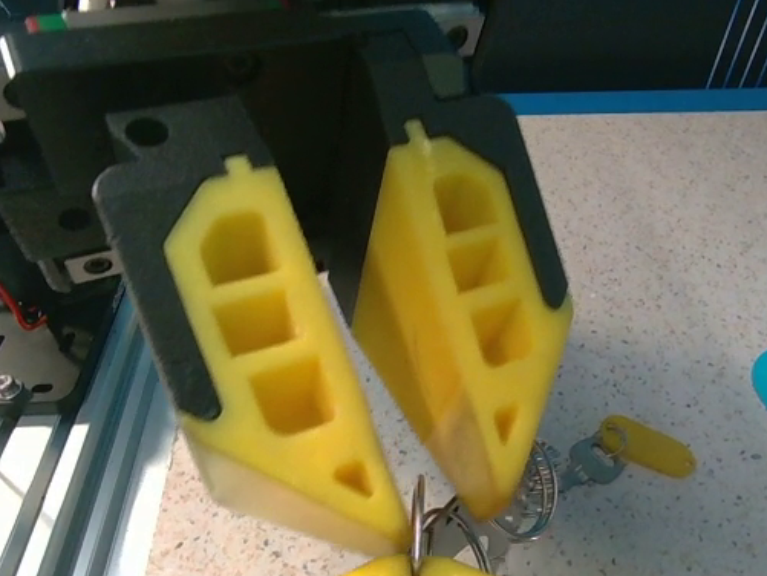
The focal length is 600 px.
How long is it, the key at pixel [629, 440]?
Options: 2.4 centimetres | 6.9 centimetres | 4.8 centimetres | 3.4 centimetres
4.8 centimetres
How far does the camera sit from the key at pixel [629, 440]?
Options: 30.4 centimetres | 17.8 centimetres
30.4 centimetres
